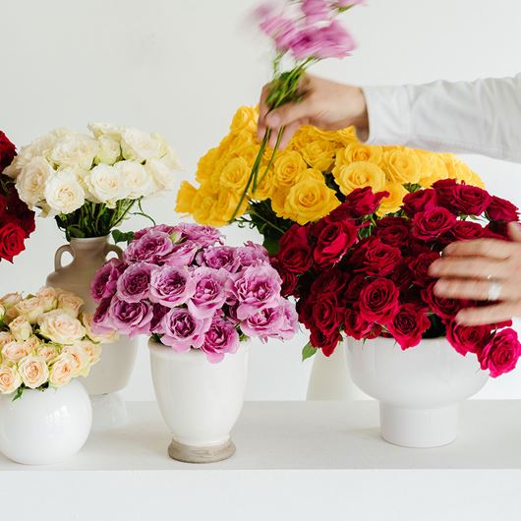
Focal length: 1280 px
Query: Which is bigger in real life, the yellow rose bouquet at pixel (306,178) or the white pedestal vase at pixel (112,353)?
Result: The yellow rose bouquet, by longest dimension.
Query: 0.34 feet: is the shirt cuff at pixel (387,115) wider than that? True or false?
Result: False
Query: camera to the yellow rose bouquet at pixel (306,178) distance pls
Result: Estimated at 5.3 feet.
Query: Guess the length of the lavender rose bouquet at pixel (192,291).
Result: around 0.7 feet
